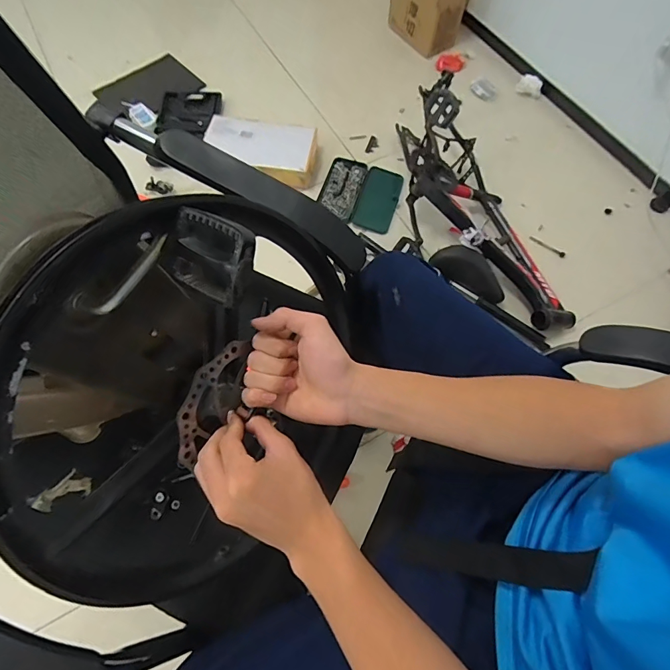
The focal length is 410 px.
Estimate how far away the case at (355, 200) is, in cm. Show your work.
Edges: (324, 181), (397, 206)
Real size ≈ 25.2 cm
Apparent size = √((397 - 324)² + (206 - 181)²) = 77 px
Depth = focal length × real size / apparent size = 410 × 25.2 / 77 = 134.2 cm
